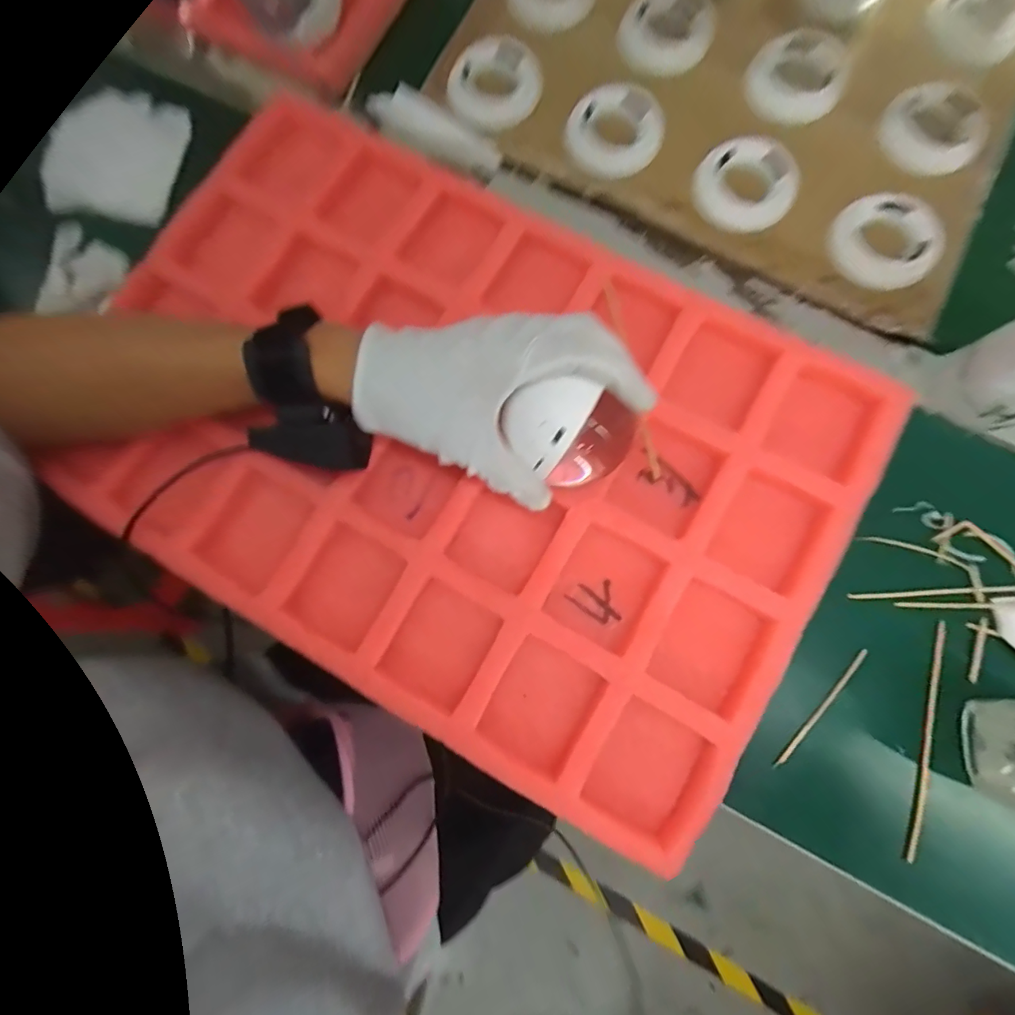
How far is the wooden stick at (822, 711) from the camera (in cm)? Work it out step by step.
Edges: (867, 649), (774, 767)
True size ≈ 9.4 cm
Size in the image = √((867 - 774)² + (767 - 649)²) = 150 px
Focal length ≈ 460 px
Depth = focal length × true size / size in the image = 460 × 9.4 / 150 = 28.8 cm
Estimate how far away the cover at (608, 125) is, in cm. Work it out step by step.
Edges: (563, 132), (664, 131)
True size ≈ 7.6 cm
Size in the image = √((664 - 563)² + (132 - 131)²) = 101 px
Depth = focal length × true size / size in the image = 460 × 7.6 / 101 = 34.6 cm
